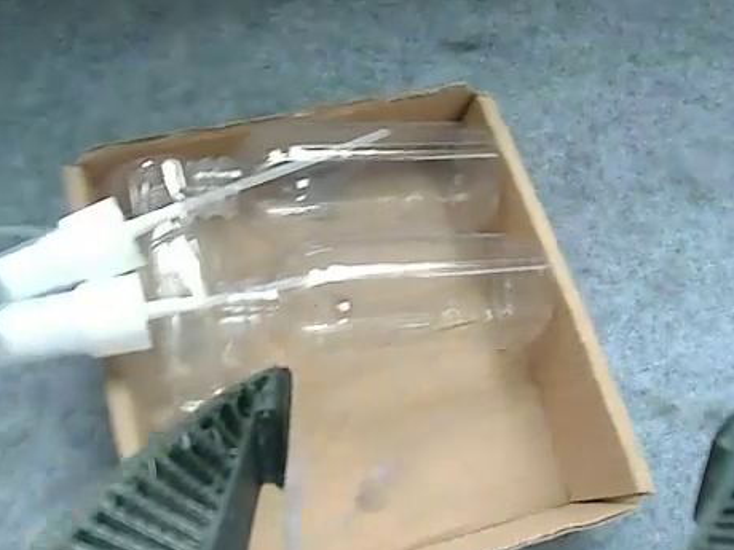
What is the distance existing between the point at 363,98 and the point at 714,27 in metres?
0.181

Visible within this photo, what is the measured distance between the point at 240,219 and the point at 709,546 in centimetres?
18.2

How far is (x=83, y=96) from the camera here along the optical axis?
295 millimetres

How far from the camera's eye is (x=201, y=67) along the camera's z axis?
0.307m

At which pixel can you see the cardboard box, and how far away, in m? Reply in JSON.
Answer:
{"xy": [594, 385], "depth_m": 0.239}

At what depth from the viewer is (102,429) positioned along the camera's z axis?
0.254 meters

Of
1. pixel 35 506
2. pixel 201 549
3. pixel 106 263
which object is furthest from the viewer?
pixel 35 506

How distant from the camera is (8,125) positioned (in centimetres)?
28.7

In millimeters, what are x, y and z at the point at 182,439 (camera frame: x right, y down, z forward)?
(-27, 24, 104)

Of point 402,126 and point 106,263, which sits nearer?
point 106,263

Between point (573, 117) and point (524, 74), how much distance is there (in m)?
0.030

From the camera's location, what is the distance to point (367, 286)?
0.240m

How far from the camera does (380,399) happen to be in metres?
0.268

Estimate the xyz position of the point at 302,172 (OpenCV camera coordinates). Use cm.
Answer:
(-2.2, -3.4, 24.0)

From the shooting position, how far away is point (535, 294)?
0.824 ft

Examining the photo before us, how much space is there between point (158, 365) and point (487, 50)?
0.207 m

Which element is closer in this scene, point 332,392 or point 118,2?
point 332,392

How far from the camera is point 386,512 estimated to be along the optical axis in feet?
0.845
